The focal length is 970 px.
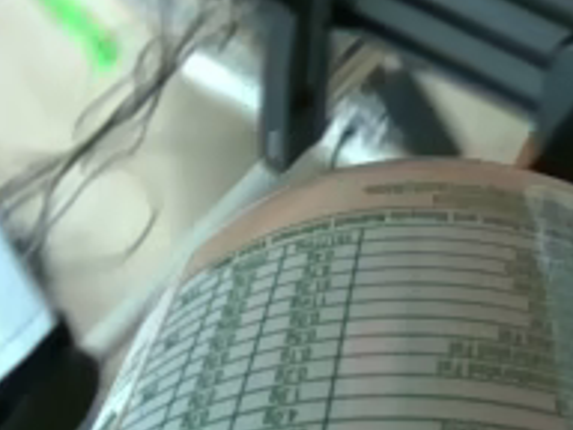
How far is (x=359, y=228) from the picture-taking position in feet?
0.280

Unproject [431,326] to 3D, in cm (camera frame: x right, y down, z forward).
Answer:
(1.1, 0.9, 7.4)

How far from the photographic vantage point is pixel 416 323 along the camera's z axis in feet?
0.244

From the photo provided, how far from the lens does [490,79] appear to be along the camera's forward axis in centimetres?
32.4

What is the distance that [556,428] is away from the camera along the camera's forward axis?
0.067 meters

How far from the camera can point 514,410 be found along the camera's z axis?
6.7cm

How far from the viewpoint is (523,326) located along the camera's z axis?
7.4 cm

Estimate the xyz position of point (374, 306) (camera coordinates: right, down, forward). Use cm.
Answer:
(0.7, 0.7, 7.7)

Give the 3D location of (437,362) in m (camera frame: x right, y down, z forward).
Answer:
(0.011, 0.011, 0.071)

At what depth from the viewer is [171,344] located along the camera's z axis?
86 mm

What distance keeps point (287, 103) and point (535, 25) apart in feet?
0.327

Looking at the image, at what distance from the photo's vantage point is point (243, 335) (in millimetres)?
80

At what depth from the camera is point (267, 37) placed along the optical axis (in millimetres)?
354
